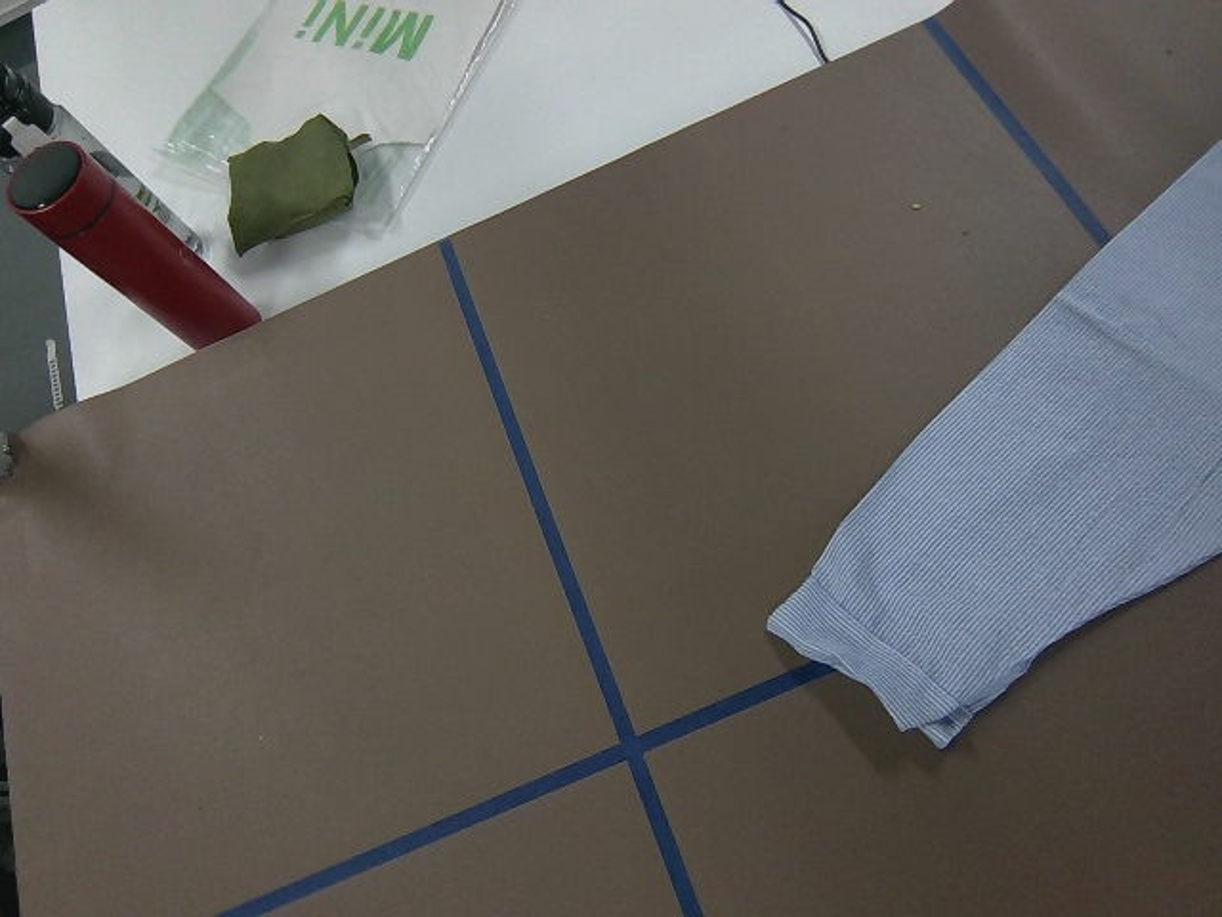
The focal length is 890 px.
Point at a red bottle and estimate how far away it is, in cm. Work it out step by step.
Position in the image: (62, 191)
Endpoints: (106, 279), (157, 220)
Size in the image = sqrt((157 - 106)**2 + (279 - 220)**2) = 78 px
Physical size ~ 5.9 cm
Depth = focal length * physical size / size in the image = 890 * 5.9 / 78 = 67.3 cm
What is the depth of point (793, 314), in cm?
59.5
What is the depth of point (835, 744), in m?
0.49
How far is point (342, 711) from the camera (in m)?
0.56
